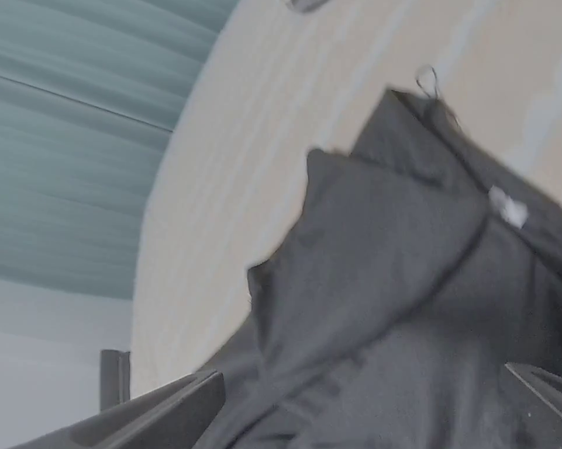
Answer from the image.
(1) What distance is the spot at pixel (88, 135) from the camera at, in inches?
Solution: 62.8 in from the camera.
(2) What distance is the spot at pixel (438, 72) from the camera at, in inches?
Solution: 6.0 in from the camera.
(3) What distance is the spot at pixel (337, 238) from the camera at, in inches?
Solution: 7.2 in from the camera.
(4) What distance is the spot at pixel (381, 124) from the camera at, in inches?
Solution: 6.4 in from the camera.
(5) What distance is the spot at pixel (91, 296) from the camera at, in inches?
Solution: 96.0 in from the camera.
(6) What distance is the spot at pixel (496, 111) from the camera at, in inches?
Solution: 4.5 in from the camera.
